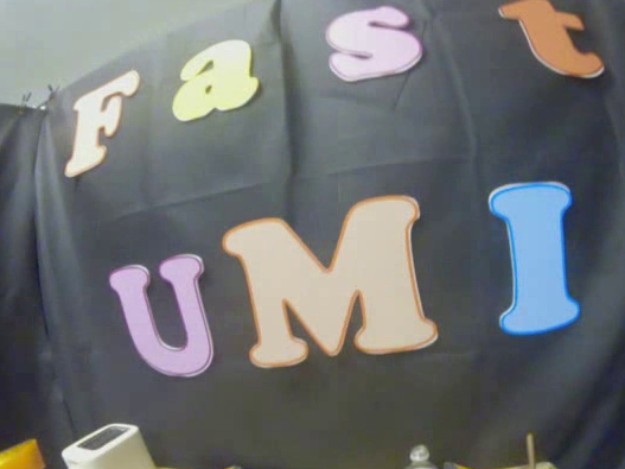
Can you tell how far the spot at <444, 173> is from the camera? 0.637 metres
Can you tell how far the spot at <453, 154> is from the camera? 0.637 metres
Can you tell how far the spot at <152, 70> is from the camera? 0.837 metres
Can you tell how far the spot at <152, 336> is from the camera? 0.767 metres
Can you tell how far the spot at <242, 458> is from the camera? 0.695 metres
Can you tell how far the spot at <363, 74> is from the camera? 0.700 metres
